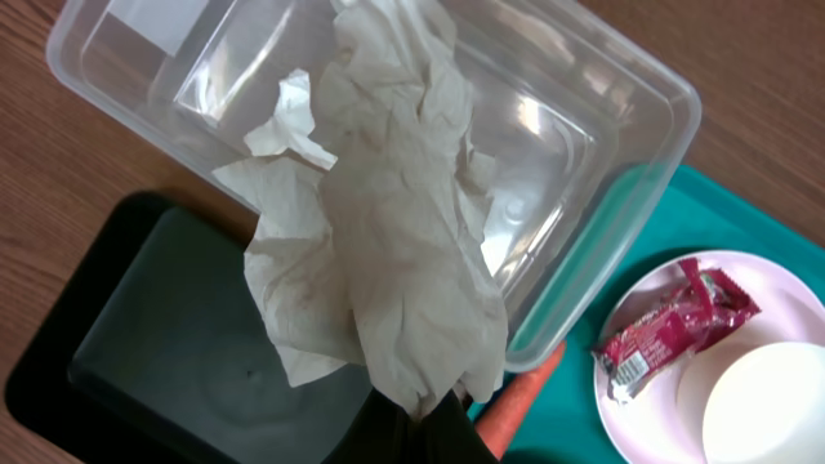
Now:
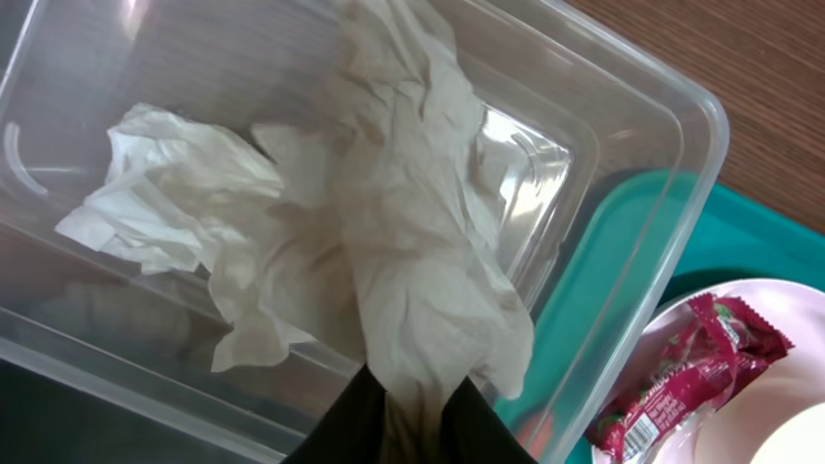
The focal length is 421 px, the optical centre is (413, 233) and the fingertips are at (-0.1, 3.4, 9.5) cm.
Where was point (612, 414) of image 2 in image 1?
[613, 330]
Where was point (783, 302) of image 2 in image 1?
[754, 278]
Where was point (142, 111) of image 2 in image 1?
[300, 73]
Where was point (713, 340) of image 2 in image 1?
[696, 298]
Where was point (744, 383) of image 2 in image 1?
[718, 336]
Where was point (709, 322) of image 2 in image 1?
[695, 282]
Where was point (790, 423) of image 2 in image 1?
[734, 366]
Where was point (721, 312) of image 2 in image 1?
[704, 278]
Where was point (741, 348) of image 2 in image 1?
[718, 308]
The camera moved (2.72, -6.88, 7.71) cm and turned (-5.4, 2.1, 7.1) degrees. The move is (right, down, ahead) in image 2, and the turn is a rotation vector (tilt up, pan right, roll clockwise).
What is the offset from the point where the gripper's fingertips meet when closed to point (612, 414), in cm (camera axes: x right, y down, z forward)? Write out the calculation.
In image 1: (613, 330)
Lens distortion: small
Without the rotation = (613, 330) rotated by (5.4, -2.1, -7.1) degrees = (599, 264)
Disparity in y = 264 - 414 = -150 px
Pixels from centre = 264 - 233 = 31 px
Depth = (focal length * move down - pixels from centre * move ahead) / disparity = (421 * (-6.88) - 31 * 7.71) / (-150) = (-2896.48 - 239.01) / (-150) = -3135.49 / (-150) = 20.9 cm
Right of the camera ≈ 10.0 cm
Down from the camera ≈ 9.1 cm
From the fingertips = (right, down, depth) - fingertips = (10.0, 9.1, 20.9) - (-0.1, 3.4, 9.5) = (10.1, 5.7, 11.4) cm
Between the fingers? no
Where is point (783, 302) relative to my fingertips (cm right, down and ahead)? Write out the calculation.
In image 1: (754, 278)
Lens distortion: small
Without the rotation = (754, 278) rotated by (5.4, -2.1, -7.1) degrees = (729, 197)
Disparity in y = 197 - 302 = -105 px
Pixels from centre = 197 - 233 = -36 px
Depth = (focal length * move down - pixels from centre * move ahead) / disparity = (421 * (-6.88) - (-36) * 7.71) / (-105) = (-2896.48 - (-277.56)) / (-105) = -2618.92 / (-105) = 24.9 cm
Right of the camera ≈ 22.2 cm
Down from the camera ≈ 4.2 cm
From the fingertips = (right, down, depth) - fingertips = (22.2, 4.2, 24.9) - (-0.1, 3.4, 9.5) = (22.3, 0.8, 15.4) cm
Between the fingers? no
